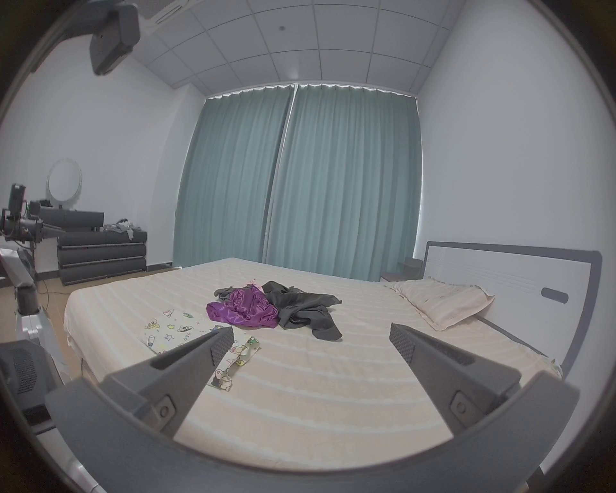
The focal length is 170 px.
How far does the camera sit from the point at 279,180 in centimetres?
187.5

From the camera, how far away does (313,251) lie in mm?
1895

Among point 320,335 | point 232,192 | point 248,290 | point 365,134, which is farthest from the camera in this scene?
point 232,192

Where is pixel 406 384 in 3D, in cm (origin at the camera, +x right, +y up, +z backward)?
(26.0, -35.7, -31.5)

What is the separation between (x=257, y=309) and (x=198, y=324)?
0.701 ft

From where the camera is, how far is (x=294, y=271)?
1.522 m

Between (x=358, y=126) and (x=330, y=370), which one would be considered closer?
(x=330, y=370)

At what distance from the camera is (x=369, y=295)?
3.439 ft

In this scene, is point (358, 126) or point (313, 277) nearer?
point (313, 277)

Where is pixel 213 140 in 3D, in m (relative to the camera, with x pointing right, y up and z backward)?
(-1.391, 1.577, -1.984)

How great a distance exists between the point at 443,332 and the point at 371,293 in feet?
1.869

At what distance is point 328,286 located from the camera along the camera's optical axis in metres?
1.171

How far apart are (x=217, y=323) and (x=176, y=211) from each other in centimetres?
250.0

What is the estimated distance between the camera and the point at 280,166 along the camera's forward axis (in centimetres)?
186.2

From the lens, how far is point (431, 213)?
4.743 feet

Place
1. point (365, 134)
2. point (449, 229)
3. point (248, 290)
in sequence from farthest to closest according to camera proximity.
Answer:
point (365, 134), point (449, 229), point (248, 290)

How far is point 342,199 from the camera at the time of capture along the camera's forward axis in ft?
5.947

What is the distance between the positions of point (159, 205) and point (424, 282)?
3.163 metres

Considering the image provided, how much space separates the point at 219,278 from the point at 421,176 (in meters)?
2.307

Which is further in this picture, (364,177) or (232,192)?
(232,192)

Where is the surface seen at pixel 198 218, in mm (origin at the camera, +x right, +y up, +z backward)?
(-1560, 410, -2091)

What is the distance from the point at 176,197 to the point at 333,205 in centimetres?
229.9

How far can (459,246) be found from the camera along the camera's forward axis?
952 mm
